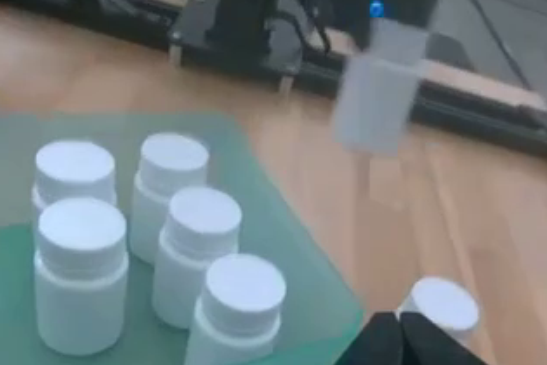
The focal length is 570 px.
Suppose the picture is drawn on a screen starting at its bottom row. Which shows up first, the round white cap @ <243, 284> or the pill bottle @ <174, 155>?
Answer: the round white cap
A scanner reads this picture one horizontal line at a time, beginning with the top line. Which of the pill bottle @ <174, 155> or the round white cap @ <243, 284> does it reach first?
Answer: the pill bottle
